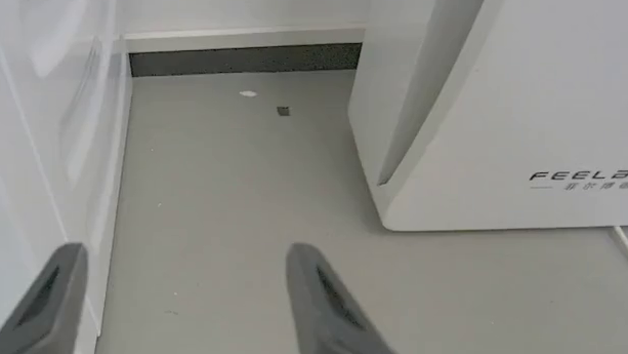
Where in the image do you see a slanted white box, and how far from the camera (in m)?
[548,50], 0.431 m

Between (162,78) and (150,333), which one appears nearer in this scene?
(150,333)

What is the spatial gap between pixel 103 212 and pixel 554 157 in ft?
1.39

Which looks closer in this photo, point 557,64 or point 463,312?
point 557,64

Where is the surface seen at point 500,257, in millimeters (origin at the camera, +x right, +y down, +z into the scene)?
(194, 88, 605)

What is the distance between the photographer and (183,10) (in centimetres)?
72.4

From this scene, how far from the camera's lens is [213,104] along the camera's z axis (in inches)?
29.36

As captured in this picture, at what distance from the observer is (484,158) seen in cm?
51.8

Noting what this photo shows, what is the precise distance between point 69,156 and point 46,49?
81mm

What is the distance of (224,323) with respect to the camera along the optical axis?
1.618 feet

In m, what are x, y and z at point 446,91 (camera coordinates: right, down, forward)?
(0.103, -0.069, 0.467)

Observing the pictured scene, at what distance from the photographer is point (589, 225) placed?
2.071ft

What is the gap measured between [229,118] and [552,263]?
42.3 centimetres

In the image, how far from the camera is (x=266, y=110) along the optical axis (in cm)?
74.8

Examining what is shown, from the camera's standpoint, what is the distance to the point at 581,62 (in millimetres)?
444

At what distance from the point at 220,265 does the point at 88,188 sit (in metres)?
0.18

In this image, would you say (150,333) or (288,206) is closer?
(150,333)

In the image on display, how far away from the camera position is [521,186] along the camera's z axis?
0.56m
